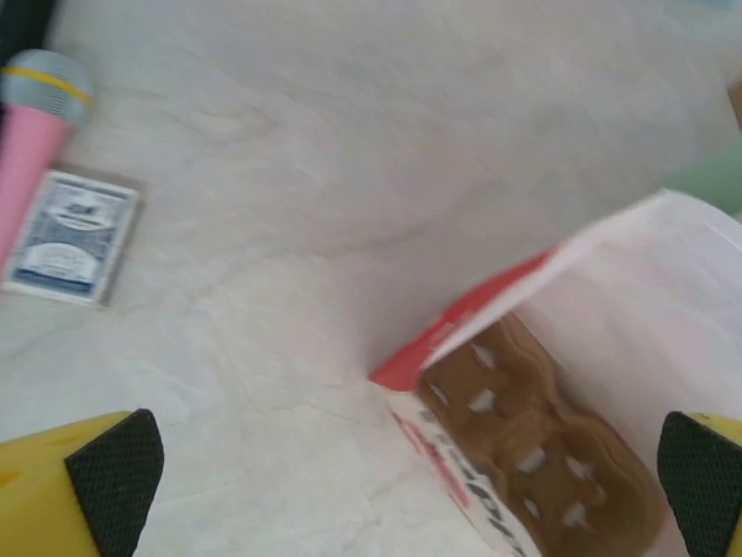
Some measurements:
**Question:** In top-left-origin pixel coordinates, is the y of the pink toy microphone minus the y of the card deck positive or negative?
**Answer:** Negative

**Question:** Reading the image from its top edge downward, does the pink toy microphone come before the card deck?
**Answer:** Yes

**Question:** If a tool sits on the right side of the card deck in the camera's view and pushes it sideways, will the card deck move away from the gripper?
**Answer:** Yes

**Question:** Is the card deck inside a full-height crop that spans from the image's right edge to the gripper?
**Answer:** No

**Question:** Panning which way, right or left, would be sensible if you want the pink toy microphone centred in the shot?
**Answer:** Left

